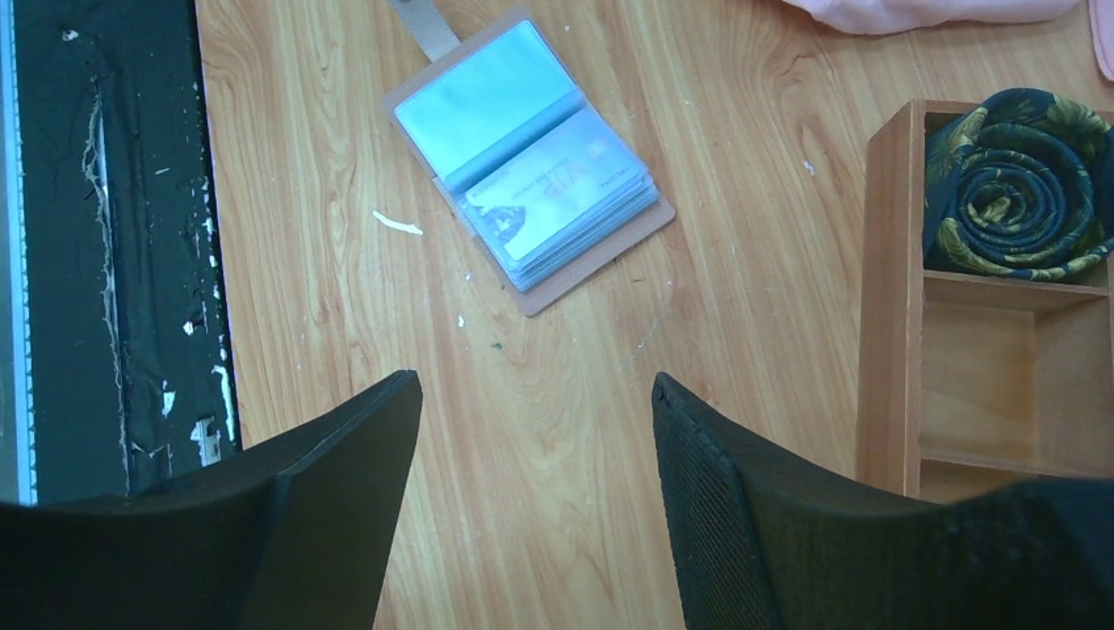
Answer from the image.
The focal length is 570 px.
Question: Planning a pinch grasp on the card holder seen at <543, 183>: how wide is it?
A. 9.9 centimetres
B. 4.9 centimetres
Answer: A

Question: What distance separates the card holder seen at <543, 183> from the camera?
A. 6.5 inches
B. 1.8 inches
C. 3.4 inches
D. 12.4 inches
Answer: D

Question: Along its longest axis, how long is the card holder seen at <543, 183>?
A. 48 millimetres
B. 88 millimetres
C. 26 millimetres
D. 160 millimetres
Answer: D

